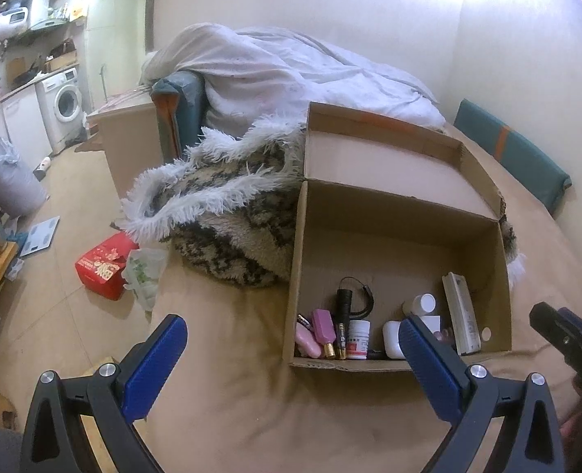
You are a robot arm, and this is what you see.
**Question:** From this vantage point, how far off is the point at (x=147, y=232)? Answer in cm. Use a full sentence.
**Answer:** The range from the camera to the point at (x=147, y=232) is 31.5 cm.

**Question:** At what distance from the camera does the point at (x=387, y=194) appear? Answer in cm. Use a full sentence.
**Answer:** The camera sees the point at (x=387, y=194) at a depth of 26.2 cm.

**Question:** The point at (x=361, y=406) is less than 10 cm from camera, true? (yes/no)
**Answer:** No

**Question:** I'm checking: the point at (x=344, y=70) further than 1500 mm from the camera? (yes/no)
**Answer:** No

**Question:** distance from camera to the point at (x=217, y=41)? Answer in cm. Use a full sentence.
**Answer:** The point at (x=217, y=41) sits 45.0 cm from the camera.

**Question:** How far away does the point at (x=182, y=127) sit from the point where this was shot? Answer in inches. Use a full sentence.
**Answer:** The distance from the camera to the point at (x=182, y=127) is 18.0 in.

